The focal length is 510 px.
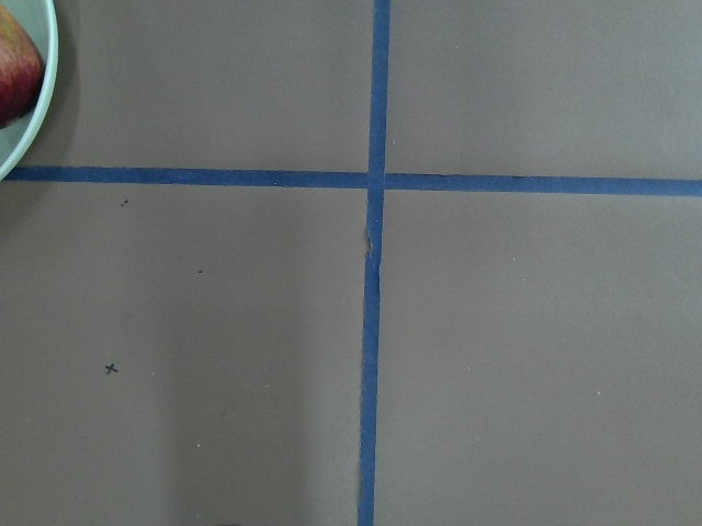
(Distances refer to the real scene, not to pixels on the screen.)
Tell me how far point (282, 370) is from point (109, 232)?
145mm

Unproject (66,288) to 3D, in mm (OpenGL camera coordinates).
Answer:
(-187, -18, -331)

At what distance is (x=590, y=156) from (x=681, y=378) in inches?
6.14

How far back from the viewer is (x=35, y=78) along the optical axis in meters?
0.31

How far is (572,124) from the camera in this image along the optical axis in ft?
1.07

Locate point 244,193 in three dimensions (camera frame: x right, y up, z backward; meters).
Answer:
(-0.070, 0.044, -0.329)

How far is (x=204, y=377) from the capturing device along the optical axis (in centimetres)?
33.1

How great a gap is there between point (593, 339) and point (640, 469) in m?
0.09

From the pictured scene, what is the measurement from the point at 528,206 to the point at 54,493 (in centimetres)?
36.4

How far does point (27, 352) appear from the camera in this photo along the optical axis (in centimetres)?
33.2

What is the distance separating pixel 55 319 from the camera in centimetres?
33.2

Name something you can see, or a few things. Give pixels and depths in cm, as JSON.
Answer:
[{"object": "red fruit", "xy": [13, 72], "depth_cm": 29.8}]

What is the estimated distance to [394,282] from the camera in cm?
32.8

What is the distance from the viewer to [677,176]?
0.33m

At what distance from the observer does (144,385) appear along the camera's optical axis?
33.2 centimetres
